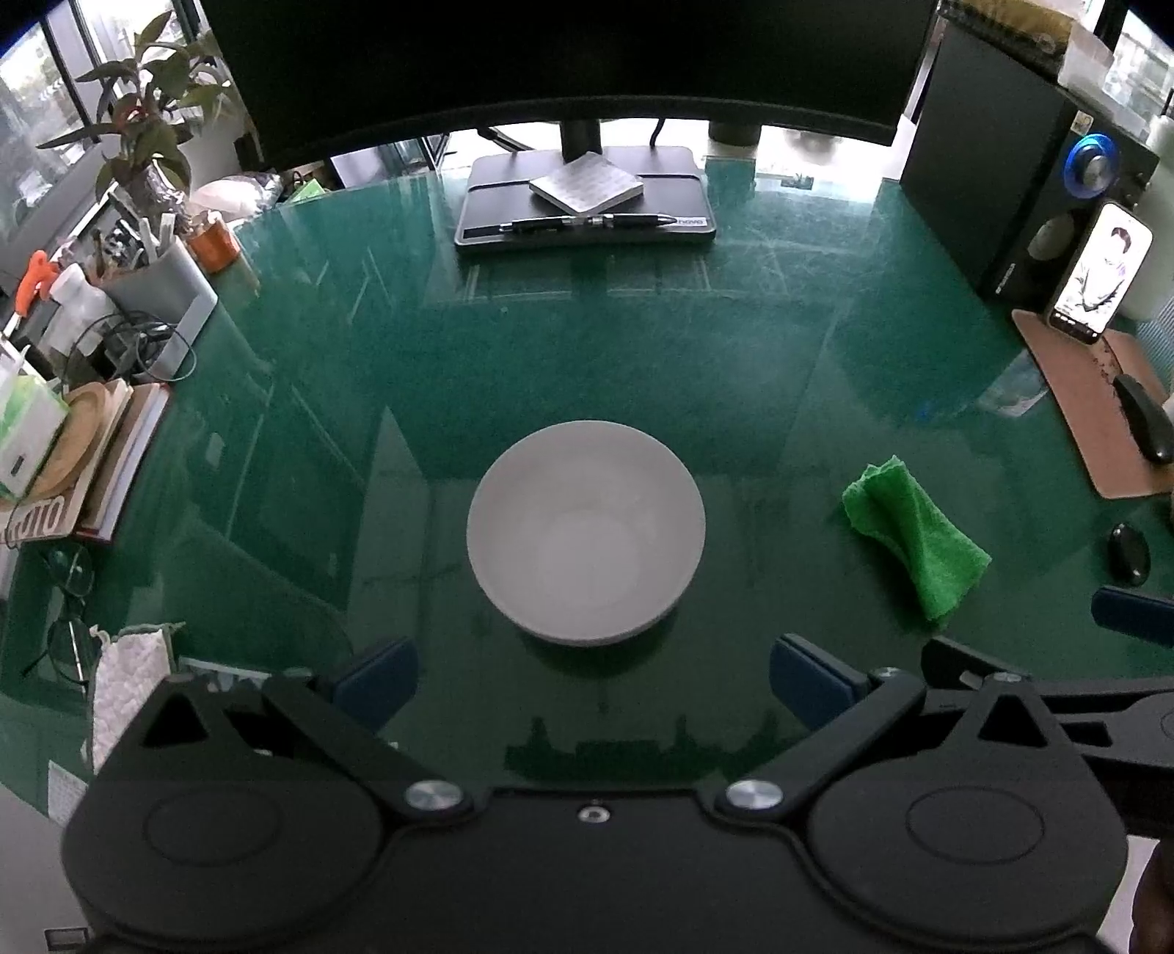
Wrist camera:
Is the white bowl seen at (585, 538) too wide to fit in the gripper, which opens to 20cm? No.
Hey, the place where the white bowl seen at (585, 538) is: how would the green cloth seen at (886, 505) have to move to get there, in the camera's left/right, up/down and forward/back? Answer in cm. 17.1cm to the left, 1.6cm down, 2.6cm back.
